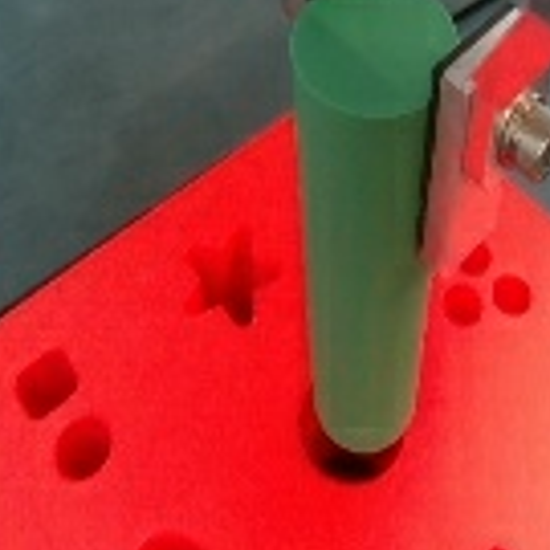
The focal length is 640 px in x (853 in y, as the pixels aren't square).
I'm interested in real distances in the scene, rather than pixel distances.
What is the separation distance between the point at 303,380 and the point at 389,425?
1.85 inches

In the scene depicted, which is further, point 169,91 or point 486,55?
point 169,91

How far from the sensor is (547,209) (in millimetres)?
328

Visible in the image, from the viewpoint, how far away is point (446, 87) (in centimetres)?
10.8

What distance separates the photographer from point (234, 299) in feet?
0.881

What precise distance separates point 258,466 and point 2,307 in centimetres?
15.6

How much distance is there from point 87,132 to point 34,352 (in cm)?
11.0

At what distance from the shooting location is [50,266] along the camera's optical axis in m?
0.312

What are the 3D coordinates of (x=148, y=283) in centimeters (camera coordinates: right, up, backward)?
(-4.7, -0.2, -24.7)

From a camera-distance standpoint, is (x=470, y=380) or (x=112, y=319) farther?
(x=112, y=319)

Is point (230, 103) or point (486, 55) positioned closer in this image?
point (486, 55)

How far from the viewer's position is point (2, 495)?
207 millimetres

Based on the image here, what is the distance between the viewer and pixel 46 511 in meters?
0.203

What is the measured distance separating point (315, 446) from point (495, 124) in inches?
5.79

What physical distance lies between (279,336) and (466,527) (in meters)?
0.082

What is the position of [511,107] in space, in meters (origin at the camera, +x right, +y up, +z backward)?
(0.040, 0.021, -0.105)

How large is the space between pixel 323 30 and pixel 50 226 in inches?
8.61

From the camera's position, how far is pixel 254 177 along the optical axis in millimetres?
273

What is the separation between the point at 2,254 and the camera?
303 millimetres

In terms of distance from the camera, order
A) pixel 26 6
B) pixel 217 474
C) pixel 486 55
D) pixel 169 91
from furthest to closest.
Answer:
pixel 169 91 → pixel 26 6 → pixel 217 474 → pixel 486 55

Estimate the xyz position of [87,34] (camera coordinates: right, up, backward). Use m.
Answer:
(-0.088, 0.085, -0.317)

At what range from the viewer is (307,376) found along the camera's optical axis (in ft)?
0.730

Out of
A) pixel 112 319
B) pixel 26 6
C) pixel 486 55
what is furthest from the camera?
pixel 26 6
